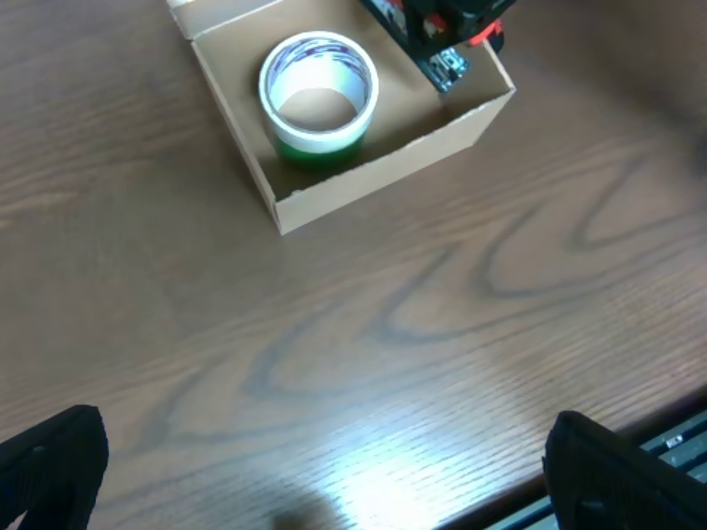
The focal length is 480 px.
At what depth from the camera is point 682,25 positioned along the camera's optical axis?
479 mm

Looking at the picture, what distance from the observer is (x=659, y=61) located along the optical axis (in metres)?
0.470

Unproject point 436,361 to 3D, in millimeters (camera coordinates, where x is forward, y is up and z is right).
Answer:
(406, -81, 69)

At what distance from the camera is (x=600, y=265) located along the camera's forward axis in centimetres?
43.1

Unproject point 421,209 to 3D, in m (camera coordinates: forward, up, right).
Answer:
(0.427, 0.049, 0.060)

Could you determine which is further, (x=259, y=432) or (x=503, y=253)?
(x=503, y=253)

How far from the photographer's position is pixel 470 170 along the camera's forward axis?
436 mm

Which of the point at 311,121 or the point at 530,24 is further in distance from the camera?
the point at 530,24

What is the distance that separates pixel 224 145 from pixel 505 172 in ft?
0.833

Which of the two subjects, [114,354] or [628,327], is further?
[628,327]

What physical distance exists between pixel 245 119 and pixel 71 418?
0.382m

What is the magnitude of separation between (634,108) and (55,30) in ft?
1.794

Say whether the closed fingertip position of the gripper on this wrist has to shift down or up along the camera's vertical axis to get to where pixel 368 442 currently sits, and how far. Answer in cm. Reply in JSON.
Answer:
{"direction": "down", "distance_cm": 11.1}

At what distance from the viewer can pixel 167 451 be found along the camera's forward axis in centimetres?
37.6

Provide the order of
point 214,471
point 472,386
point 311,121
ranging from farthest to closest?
1. point 311,121
2. point 472,386
3. point 214,471

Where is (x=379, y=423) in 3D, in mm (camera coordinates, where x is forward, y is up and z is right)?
(394, -130, 21)

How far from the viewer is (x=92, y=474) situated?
0.295 ft

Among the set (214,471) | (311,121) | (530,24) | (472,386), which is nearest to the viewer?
(214,471)

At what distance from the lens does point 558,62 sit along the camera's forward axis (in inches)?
18.17

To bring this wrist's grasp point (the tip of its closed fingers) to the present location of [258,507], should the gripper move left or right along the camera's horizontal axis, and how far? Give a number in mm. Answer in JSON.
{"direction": "left", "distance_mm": 69}

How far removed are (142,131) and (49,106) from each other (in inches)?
3.53

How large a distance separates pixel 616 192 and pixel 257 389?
36.2cm

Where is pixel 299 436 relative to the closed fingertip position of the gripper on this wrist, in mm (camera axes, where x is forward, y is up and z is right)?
(292, -106, -37)

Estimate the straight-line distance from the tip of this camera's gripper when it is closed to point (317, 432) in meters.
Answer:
0.312

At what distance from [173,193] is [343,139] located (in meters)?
0.162

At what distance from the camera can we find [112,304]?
39.2 cm

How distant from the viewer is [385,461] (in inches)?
15.32
